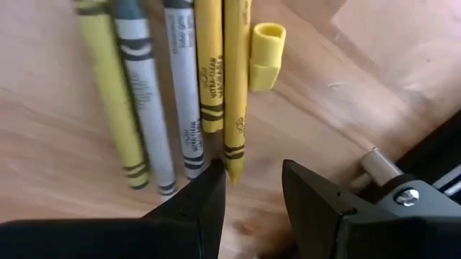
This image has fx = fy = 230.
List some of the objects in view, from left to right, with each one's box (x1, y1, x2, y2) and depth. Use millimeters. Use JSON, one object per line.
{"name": "yellow crayon", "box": [74, 0, 148, 189], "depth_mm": 69}
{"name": "white crayon", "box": [115, 19, 177, 196], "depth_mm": 72}
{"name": "white crayon", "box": [164, 0, 205, 179], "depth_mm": 70}
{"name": "yellow crayon", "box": [194, 0, 224, 133], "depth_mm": 72}
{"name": "yellow crayon", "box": [224, 0, 251, 183], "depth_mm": 74}
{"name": "yellow plastic cap", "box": [249, 23, 286, 91], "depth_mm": 76}

